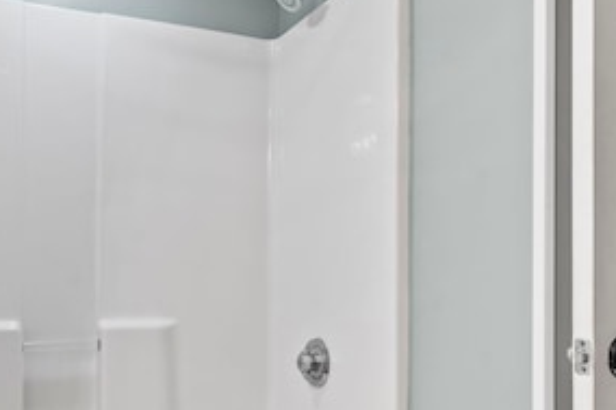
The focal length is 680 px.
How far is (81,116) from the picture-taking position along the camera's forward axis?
223 cm

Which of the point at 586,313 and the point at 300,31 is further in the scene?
the point at 300,31

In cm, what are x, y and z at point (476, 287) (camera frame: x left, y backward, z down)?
(-38, -159, 19)

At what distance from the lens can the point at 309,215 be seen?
225 cm

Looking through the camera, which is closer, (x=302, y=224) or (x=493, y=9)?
(x=493, y=9)

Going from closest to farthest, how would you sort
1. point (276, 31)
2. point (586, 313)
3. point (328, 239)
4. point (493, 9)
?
1. point (586, 313)
2. point (493, 9)
3. point (328, 239)
4. point (276, 31)

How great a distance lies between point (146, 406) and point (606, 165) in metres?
1.58

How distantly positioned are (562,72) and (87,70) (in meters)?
1.50

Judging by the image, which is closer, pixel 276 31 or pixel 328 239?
pixel 328 239

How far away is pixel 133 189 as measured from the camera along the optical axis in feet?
7.46

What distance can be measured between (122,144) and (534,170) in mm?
1396

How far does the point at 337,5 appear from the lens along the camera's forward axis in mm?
2182

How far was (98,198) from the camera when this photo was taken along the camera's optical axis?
7.28 feet

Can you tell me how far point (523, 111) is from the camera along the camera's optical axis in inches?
59.4

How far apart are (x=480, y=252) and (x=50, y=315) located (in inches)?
52.5

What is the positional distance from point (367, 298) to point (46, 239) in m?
1.03

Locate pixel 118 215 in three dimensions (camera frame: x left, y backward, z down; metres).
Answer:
(0.63, -2.24, 0.04)

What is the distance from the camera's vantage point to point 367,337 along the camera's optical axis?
1.90 metres

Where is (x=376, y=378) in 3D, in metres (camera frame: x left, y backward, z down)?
(-0.18, -1.84, 0.48)

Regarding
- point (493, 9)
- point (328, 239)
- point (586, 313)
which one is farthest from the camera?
point (328, 239)

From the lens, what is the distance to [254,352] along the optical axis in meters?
2.38

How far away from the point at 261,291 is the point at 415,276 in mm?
784

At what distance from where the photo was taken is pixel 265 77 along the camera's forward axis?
2.53m
